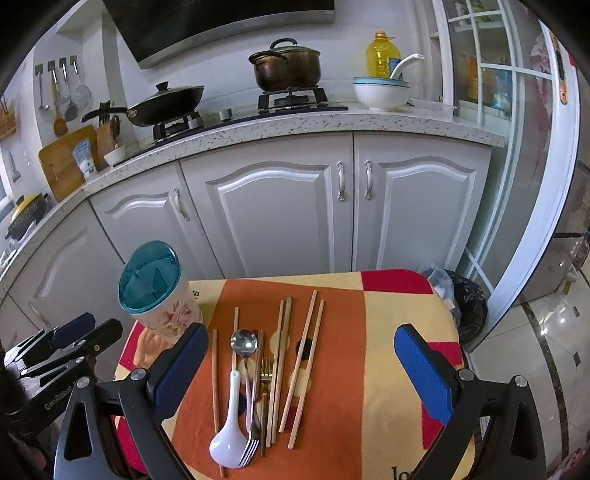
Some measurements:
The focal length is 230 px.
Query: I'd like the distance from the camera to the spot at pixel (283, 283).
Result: Depth: 41.3 cm.
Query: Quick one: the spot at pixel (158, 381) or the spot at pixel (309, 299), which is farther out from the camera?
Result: Looks like the spot at pixel (309, 299).
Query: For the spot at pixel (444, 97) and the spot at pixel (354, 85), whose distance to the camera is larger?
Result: The spot at pixel (444, 97) is the more distant one.
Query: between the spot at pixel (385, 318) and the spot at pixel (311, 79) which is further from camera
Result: I think the spot at pixel (311, 79).
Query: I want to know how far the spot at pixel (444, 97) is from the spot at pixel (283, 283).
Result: Roughly 95.0 cm in a straight line.
